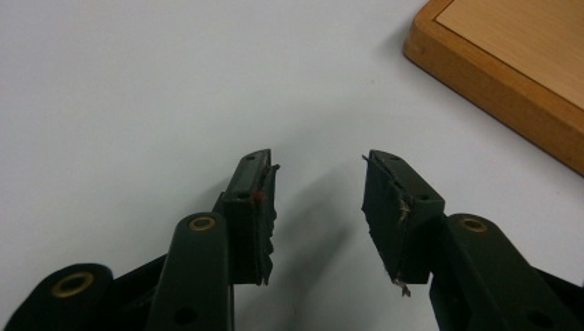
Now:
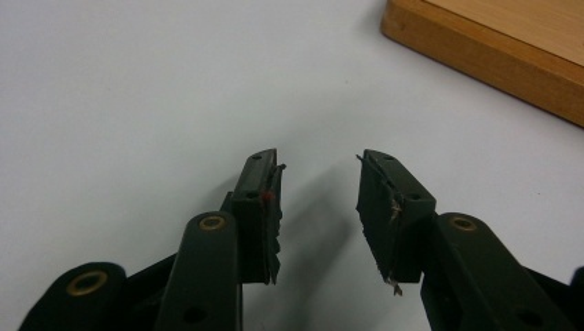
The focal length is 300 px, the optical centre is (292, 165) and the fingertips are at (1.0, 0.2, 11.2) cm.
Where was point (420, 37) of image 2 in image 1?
[439, 64]
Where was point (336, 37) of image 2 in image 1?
[359, 54]
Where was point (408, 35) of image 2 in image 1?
[427, 60]
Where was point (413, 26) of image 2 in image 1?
[433, 52]
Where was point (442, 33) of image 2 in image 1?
[460, 63]
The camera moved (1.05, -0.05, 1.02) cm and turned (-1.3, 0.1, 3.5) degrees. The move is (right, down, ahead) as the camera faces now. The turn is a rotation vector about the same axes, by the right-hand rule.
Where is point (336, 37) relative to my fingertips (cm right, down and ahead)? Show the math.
In image 1: (359, 54)
Lens distortion: small
Without the rotation = (359, 54) rotated by (1.3, -0.1, -3.5) degrees = (352, 42)
Disparity in x = 352 - 336 = 16 px
Pixels from centre = 352 - 292 = 60 px
Depth = (focal length · move right - pixels from centre · move ahead) / disparity = (300 · 1.05 - 60 · 1.02) / 16 = (315 - 61.2) / 16 = 253.8 / 16 = 15.9 cm
Right of the camera = (x - centre x) · depth / focal length = (336 - 292) · 15.9 / 300 = 2.3 cm
Down from the camera = (y - centre y) · depth / focal length = (37 - 165) · 15.9 / 300 = -6.8 cm
From the fingertips = (right, down, depth) - fingertips = (2.3, -6.8, 15.9) - (1.0, 0.2, 11.2) = (1.3, -7.0, 4.7) cm
Between the fingers? no
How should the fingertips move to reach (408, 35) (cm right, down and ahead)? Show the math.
In image 1: (427, 60)
Lens distortion: small
Without the rotation = (427, 60) rotated by (1.3, -0.1, -3.5) degrees = (421, 44)
Disparity in x = 421 - 408 = 13 px
Pixels from centre = 421 - 292 = 129 px
Depth = (focal length · move right - pixels from centre · move ahead) / disparity = (300 · 1.05 - 129 · 1.02) / 13 = (315 - 131.58) / 13 = 183.42 / 13 = 14.1 cm
Right of the camera = (x - centre x) · depth / focal length = (408 - 292) · 14.1 / 300 = 5.5 cm
Down from the camera = (y - centre y) · depth / focal length = (35 - 165) · 14.1 / 300 = -6.1 cm
From the fingertips = (right, down, depth) - fingertips = (5.5, -6.1, 14.1) - (1.0, 0.2, 11.2) = (4.5, -6.3, 2.9) cm
Between the fingers? no
